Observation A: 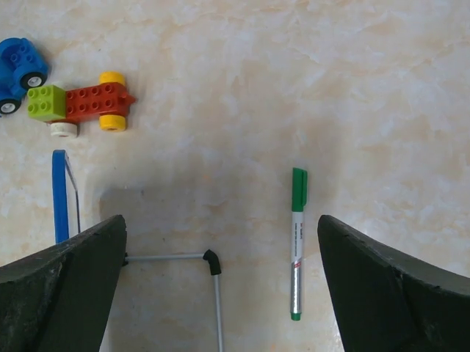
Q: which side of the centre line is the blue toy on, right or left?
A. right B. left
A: B
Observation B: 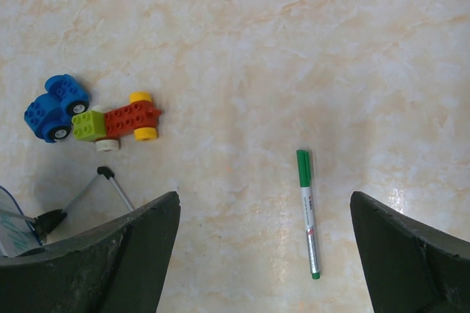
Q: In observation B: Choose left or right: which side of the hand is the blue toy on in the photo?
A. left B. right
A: A
